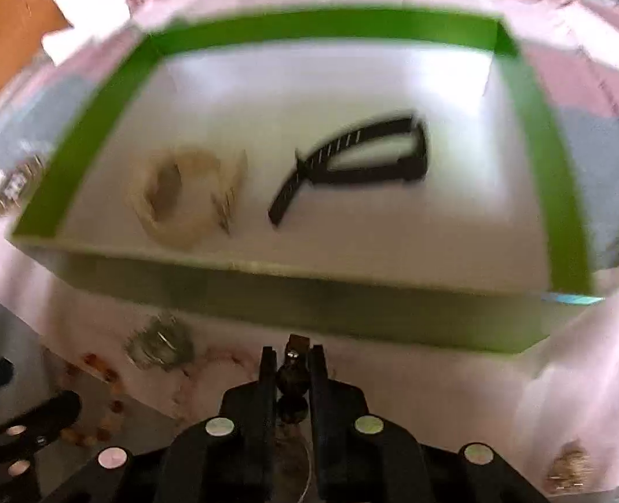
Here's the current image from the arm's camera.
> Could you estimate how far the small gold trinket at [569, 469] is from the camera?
The depth of the small gold trinket at [569, 469] is 4.5 in.
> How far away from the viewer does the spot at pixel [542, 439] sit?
The depth at the spot at pixel [542, 439] is 4.9 in.
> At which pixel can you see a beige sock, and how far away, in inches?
I can't spot any beige sock.
